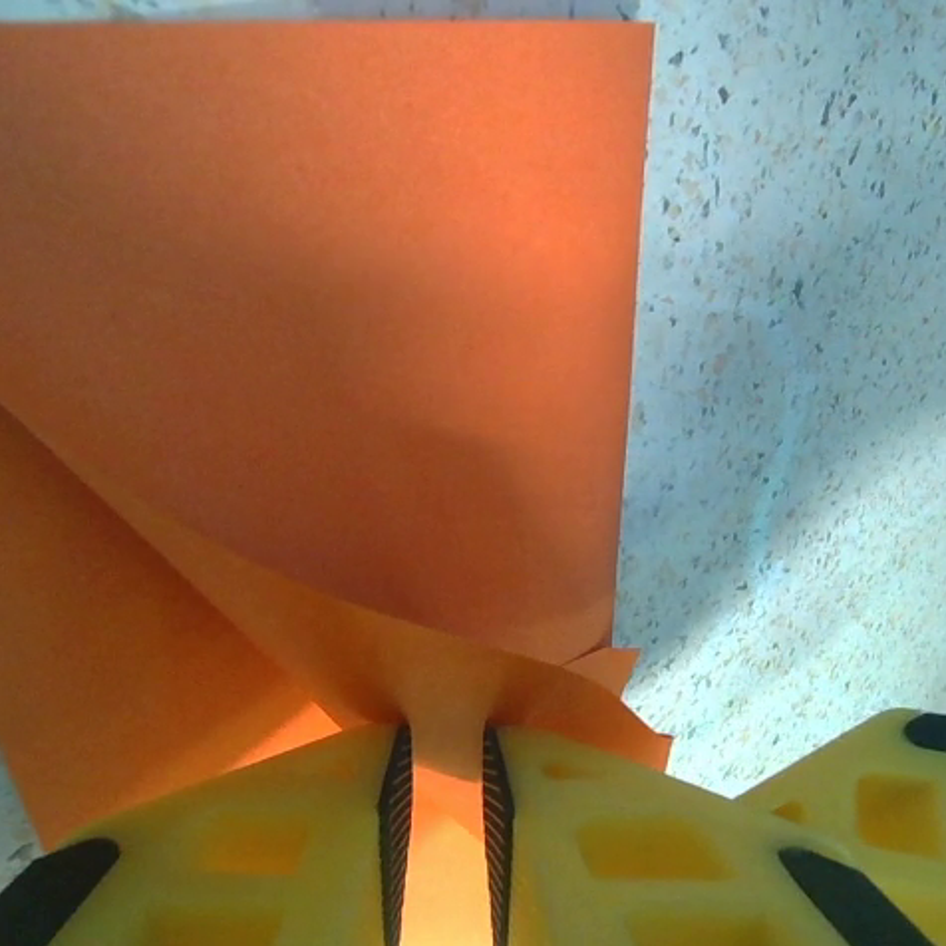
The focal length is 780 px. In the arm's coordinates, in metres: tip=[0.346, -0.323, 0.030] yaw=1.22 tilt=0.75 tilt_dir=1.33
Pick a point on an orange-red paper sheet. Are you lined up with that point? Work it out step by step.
Orange-red paper sheet: pixel (227, 326)
Where the gripper would land if lowered vertically: (436, 751)
Error right in the image: about -0.015 m
Error up in the image: about 0.052 m
Image right, in the arm's axes = (cos(yaw), sin(yaw)) = (cos(1.22), sin(1.22)) = (0.344, 0.939)
Image up, in the arm's axes = (-sin(yaw), cos(yaw)) = (-0.939, 0.344)
Move = error right * image right + error up * image up = -0.015 * (0.344, 0.939) + 0.052 * (-0.939, 0.344) = (-0.054, 0.004) m
Goal = tip + move = (0.346, -0.323) + (-0.054, 0.004) = (0.292, -0.319) m
Distance to move = sqrt((-0.054)^2 + 0.004^2) = 0.054 m
Lined up (within 0.02 m)? 0.054 >= 0.02, so no
